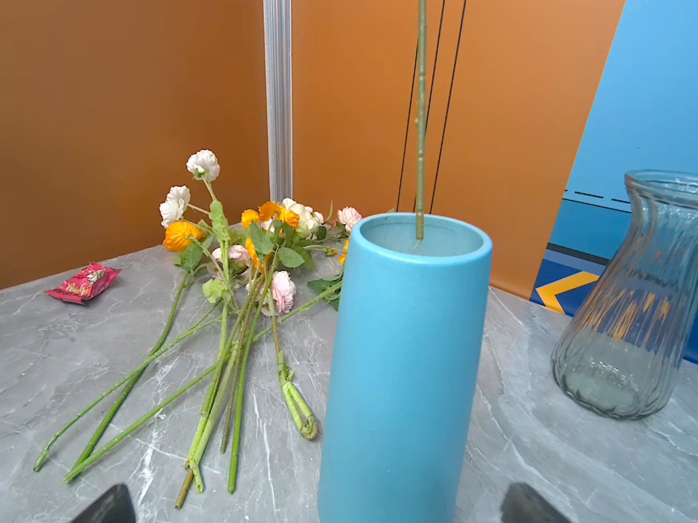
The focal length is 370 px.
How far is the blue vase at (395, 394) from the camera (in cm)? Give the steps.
Physical size ≈ 7.8 cm
Edge pixels: (330, 385), (471, 405)
Size in the image = √((471 − 330)² + (405 − 385)²) = 142 px
Depth = focal length × physical size ÷ size in the image = 370 × 7.8 ÷ 142 = 20.3 cm
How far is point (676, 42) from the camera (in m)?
0.421
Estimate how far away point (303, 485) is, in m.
0.311
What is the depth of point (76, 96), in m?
0.612
